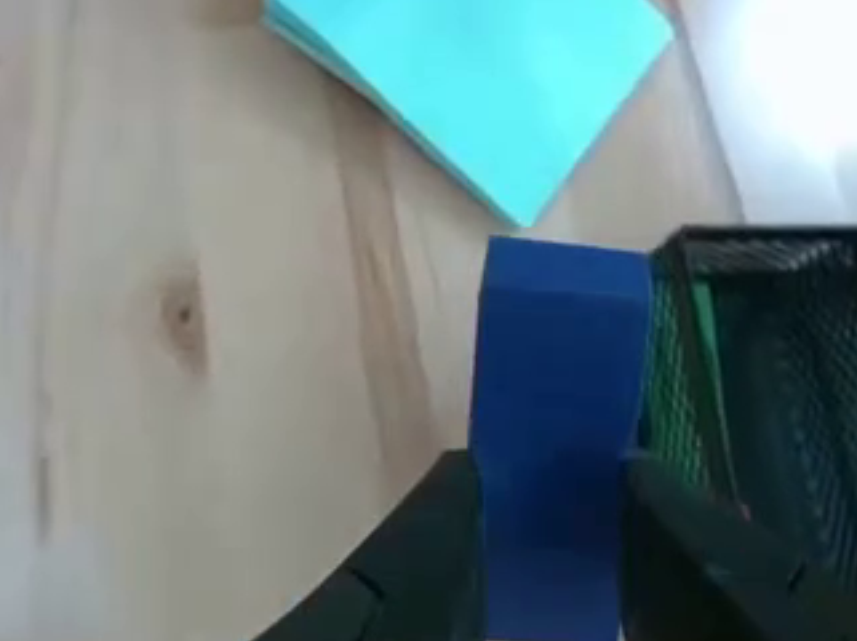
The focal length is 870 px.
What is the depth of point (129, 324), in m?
0.169
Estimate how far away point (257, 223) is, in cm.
18.4
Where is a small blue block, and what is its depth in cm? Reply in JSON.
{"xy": [561, 305], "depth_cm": 9.7}
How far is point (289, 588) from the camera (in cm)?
16.7
